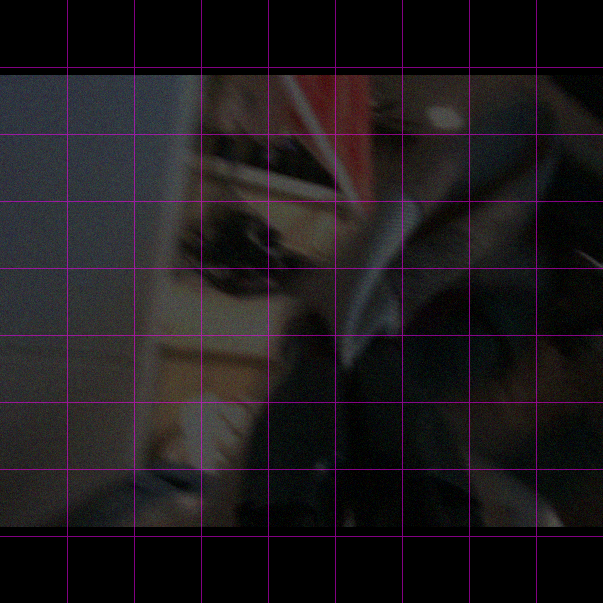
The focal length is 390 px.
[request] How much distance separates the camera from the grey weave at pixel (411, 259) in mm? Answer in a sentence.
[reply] It's 92 mm away.
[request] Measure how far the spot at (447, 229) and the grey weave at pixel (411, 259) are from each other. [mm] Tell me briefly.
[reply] Looks like 14 mm.
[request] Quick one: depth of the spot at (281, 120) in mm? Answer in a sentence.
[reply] It's roughly 334 mm from the lens.
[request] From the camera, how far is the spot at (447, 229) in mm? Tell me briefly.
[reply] Roughly 97 mm from the viewpoint.
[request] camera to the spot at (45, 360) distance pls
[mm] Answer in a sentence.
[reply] I'd say 232 mm.
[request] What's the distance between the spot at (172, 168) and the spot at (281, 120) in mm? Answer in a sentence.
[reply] I'd say 147 mm.
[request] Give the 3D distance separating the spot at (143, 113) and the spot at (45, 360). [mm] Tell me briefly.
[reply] About 159 mm, straight-line.
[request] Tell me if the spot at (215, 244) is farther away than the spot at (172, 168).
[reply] yes
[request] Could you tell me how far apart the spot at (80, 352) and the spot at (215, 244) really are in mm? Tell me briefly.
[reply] Just about 561 mm.
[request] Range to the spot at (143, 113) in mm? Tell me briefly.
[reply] 211 mm or so.
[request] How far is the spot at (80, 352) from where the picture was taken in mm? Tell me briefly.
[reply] Roughly 237 mm from the viewpoint.
